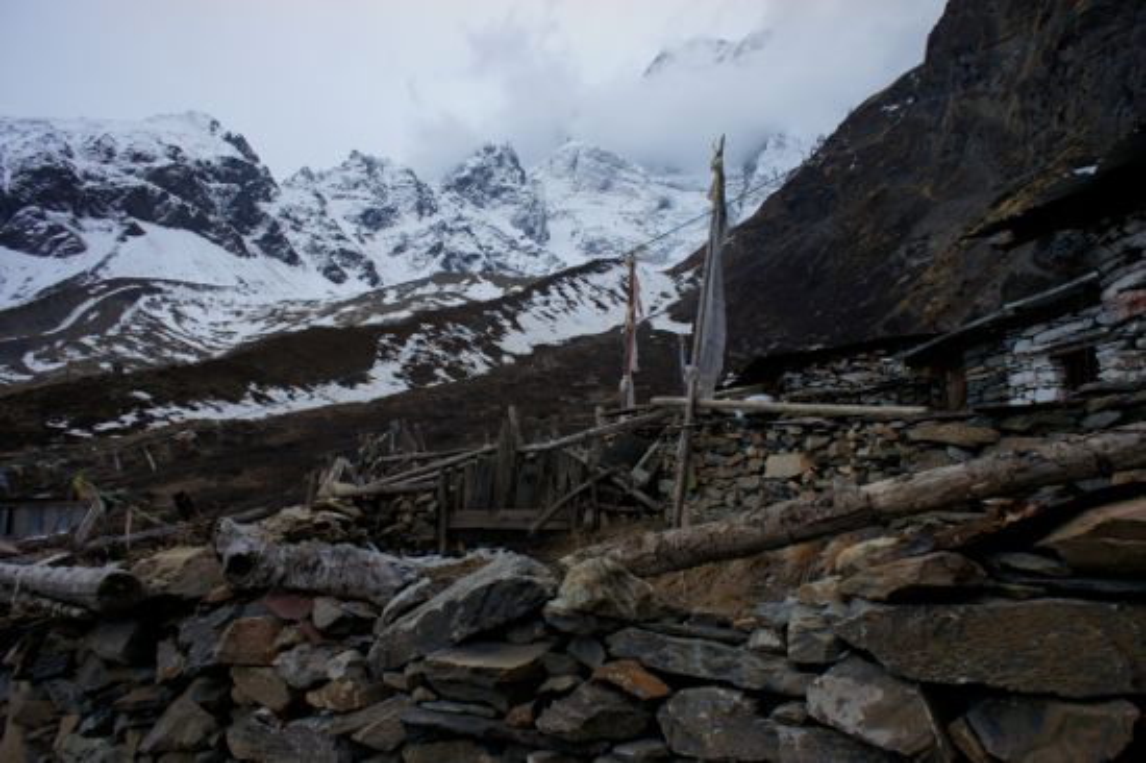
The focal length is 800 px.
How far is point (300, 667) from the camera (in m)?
4.047
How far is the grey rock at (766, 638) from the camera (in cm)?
280.9
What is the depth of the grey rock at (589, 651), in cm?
320.7
